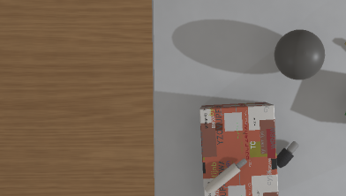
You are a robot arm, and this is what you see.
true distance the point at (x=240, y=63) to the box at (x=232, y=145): 11.6 centimeters
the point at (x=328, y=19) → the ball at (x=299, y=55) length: 8.6 centimeters
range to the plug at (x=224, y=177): 40.3 centimeters
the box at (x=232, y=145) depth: 41.1 centimeters
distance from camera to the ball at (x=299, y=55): 41.9 centimeters
